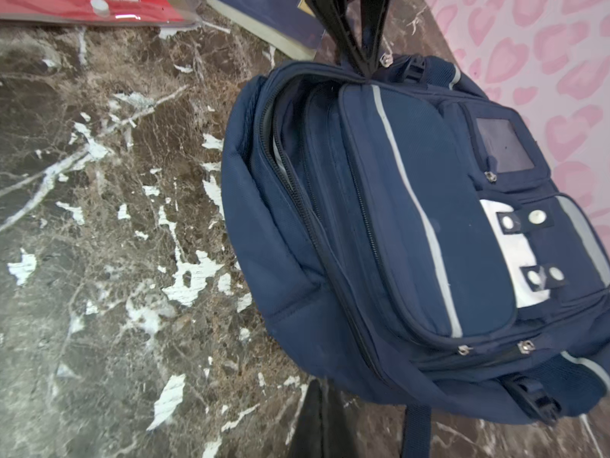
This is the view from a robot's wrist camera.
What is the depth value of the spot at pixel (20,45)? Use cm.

20.6 centimetres

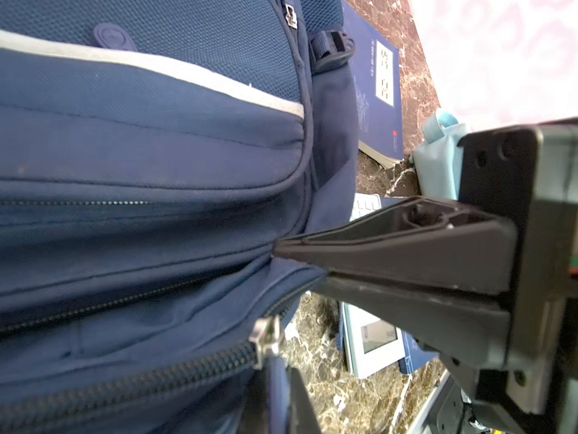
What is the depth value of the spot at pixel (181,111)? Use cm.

11.4 centimetres

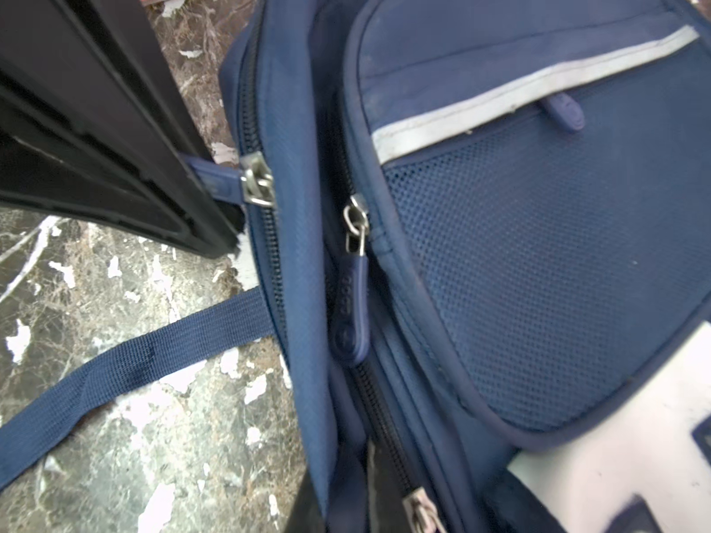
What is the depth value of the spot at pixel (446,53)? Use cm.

10.1 centimetres

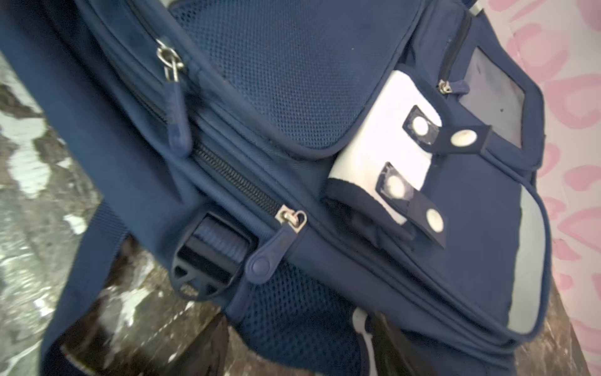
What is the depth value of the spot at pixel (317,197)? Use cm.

11.7 centimetres

